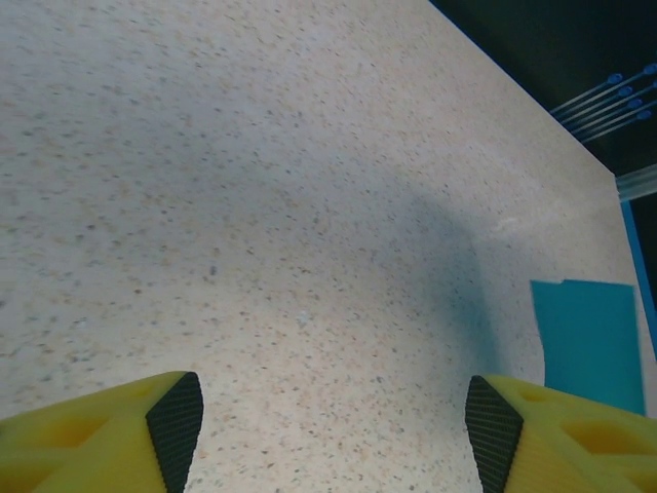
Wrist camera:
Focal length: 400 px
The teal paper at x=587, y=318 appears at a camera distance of 28 cm.
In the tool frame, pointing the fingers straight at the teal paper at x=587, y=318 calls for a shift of 18 cm right and 10 cm down.
